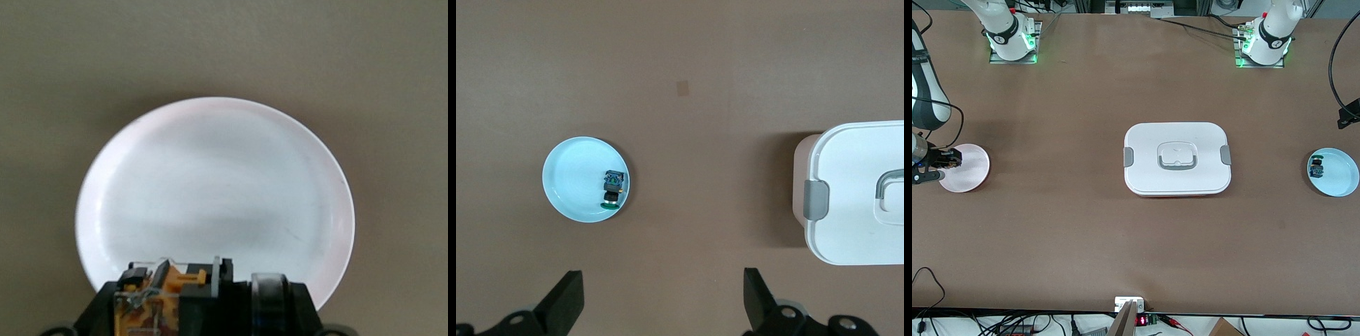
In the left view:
Which lies at the greater depth: the tiny black orange-ended switch at <197, 320> or the surface at <337, 43>?
The surface at <337, 43>
Give the depth of the surface at <33, 37> relative to the camera. In mm, please.
230mm
Which one is closer to the lens, the surface at <152, 219> or the surface at <365, 5>, in this image?
The surface at <365, 5>
